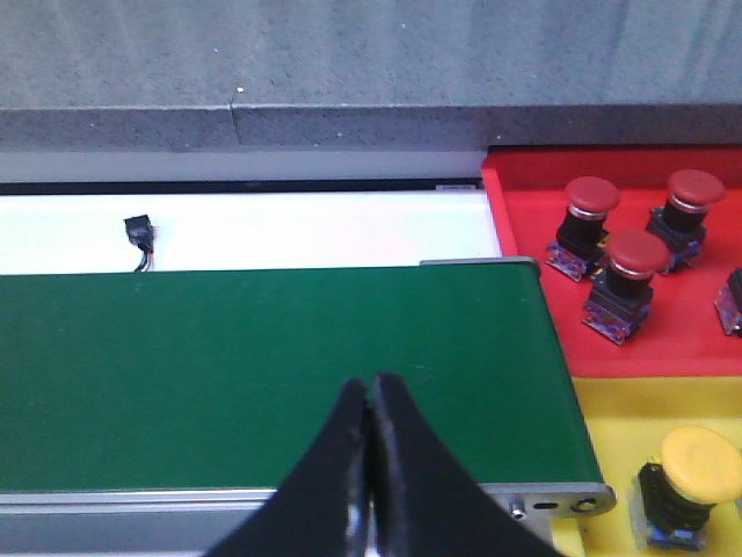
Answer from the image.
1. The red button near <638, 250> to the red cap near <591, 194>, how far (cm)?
Roughly 6.2cm in a straight line.
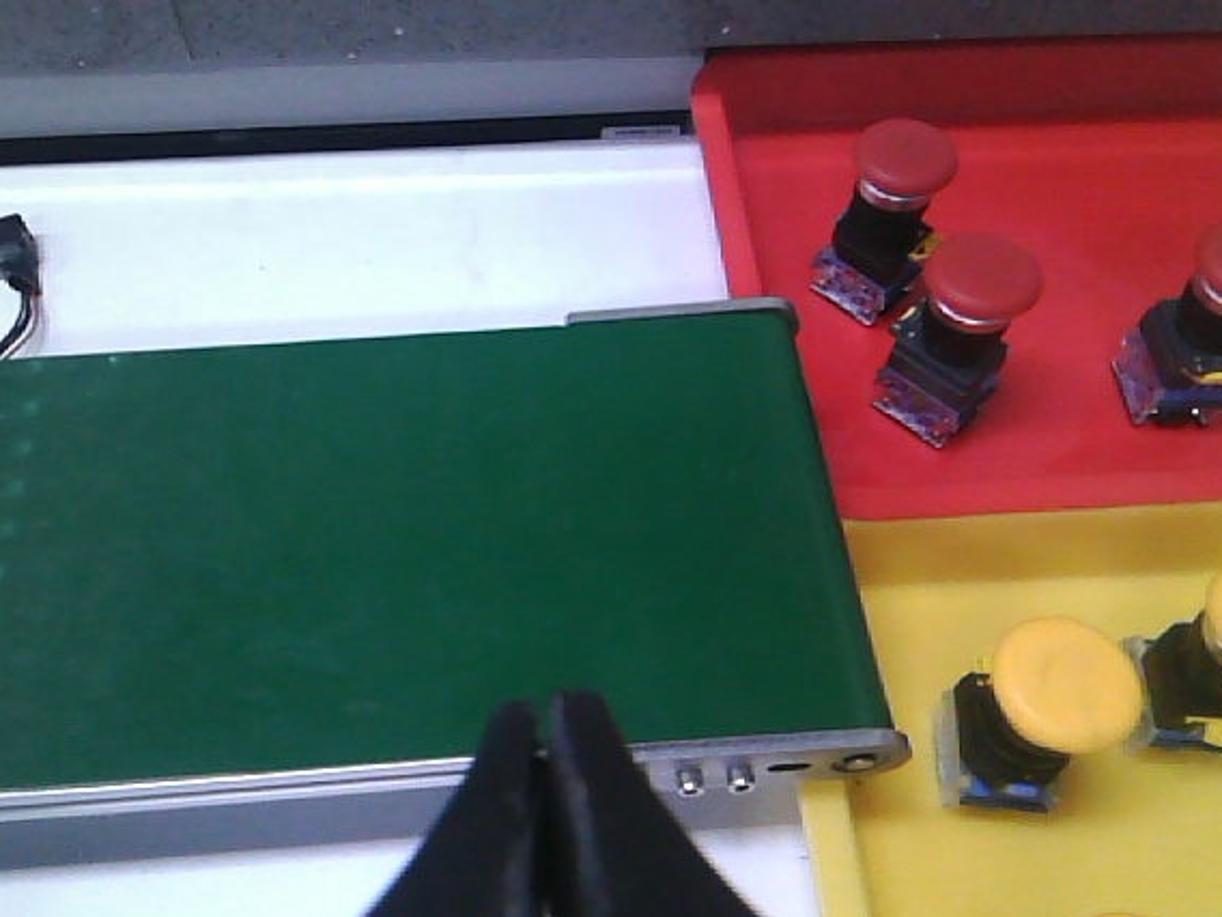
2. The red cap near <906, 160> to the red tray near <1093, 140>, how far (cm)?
Roughly 17.2cm in a straight line.
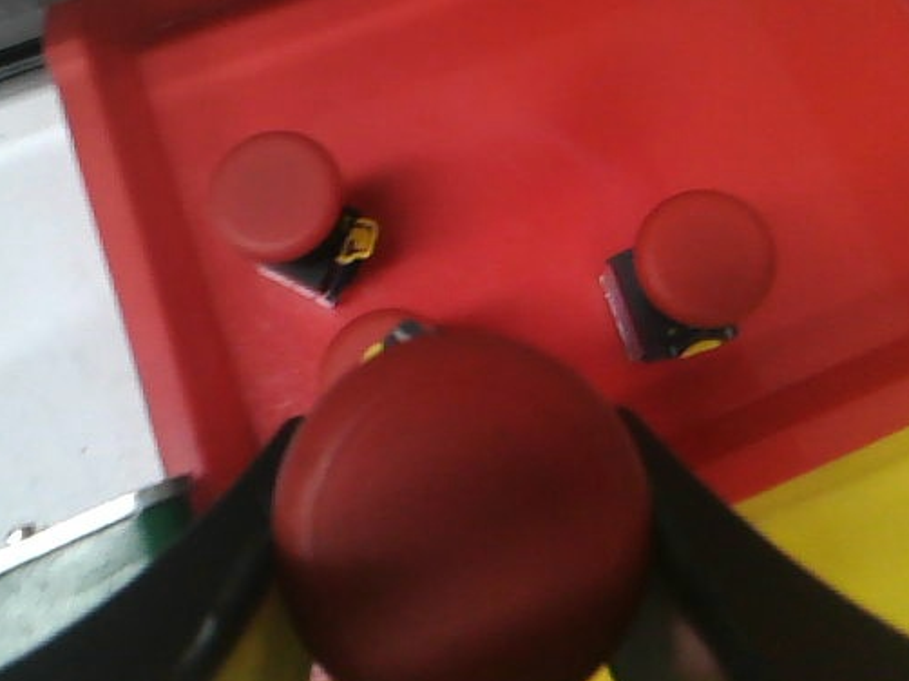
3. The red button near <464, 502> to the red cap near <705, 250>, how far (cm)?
Roughly 17.0cm in a straight line.
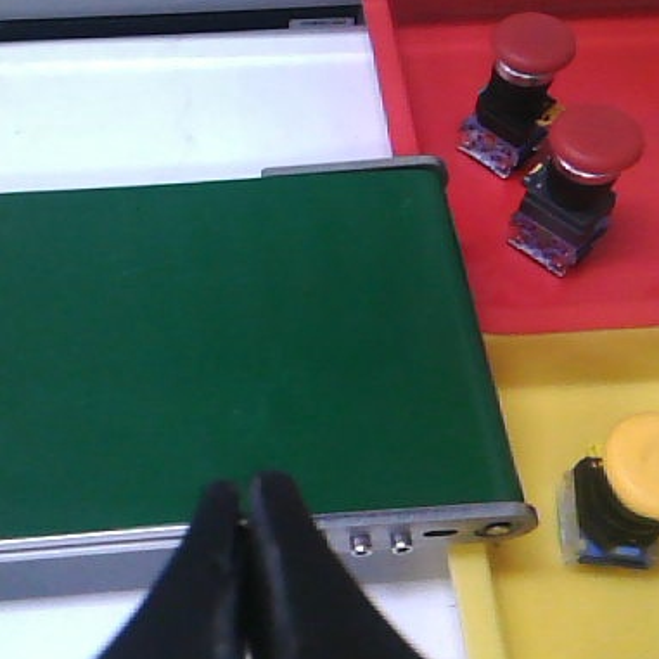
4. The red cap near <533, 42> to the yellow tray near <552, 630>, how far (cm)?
Roughly 25.1cm in a straight line.
